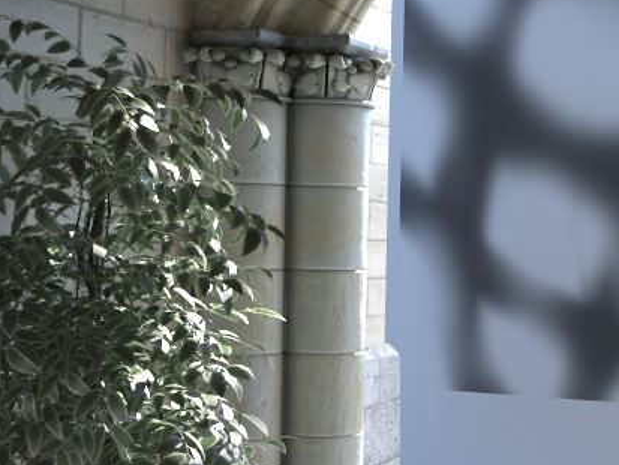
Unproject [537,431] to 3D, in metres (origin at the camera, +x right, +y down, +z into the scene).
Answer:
(1.66, 1.45, 9.53)

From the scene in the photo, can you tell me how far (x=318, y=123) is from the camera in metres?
3.66

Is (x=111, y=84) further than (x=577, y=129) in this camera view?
No

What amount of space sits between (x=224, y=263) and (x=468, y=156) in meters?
2.90

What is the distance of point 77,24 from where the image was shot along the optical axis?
10.6 feet

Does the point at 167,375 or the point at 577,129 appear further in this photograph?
the point at 577,129

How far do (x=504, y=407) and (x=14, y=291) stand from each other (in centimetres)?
754

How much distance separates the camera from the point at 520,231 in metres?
9.60

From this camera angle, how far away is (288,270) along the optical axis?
3.70 metres

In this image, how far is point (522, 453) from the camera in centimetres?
958

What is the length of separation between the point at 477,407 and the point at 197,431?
7.43 m

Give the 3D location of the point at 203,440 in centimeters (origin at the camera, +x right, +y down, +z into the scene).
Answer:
(-20, 39, 250)

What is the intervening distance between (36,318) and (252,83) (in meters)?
1.35

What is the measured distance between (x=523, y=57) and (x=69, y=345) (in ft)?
10.4

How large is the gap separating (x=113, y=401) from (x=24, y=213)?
14.2 inches

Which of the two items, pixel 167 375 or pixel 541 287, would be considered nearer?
pixel 167 375

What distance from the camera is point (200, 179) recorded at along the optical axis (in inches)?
113

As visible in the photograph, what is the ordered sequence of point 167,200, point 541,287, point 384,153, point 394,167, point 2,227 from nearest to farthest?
point 167,200 < point 2,227 < point 384,153 < point 541,287 < point 394,167

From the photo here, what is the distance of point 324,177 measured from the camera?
3.66 meters

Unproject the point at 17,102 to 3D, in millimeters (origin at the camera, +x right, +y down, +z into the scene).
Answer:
(-641, -285, 3043)

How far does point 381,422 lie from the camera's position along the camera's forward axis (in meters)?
4.76

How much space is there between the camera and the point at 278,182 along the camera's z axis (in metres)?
3.64

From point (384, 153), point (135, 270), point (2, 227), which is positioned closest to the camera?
point (135, 270)
